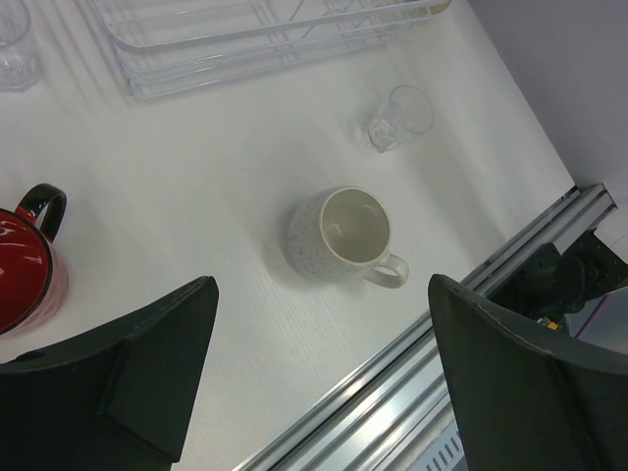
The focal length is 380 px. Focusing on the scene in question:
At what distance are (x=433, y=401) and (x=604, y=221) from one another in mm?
487

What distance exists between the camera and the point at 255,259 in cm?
40.1

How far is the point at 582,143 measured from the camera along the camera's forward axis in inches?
26.47

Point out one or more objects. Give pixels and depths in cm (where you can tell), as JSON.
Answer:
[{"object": "red mug", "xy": [21, 270], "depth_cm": 31.8}, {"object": "small clear glass", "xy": [401, 115]}, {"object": "white mug", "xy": [340, 236], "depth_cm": 41.5}]

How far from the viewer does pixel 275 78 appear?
462mm

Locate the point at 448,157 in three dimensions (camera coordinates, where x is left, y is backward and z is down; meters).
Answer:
(-0.187, -0.549, -0.113)

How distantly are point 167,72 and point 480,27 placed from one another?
0.537m

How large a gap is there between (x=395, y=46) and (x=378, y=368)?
1.471 ft

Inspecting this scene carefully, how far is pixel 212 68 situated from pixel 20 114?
191mm

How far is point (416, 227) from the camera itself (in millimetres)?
495

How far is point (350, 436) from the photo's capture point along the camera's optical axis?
396 mm

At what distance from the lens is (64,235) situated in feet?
1.106

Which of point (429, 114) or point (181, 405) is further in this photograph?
point (429, 114)

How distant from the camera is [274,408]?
374mm

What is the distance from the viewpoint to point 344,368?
0.412m

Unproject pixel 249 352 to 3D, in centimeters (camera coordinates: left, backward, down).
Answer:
(6.8, -37.7, 11.5)

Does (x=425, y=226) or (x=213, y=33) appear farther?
(x=425, y=226)

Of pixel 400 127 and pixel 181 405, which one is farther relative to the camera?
pixel 400 127
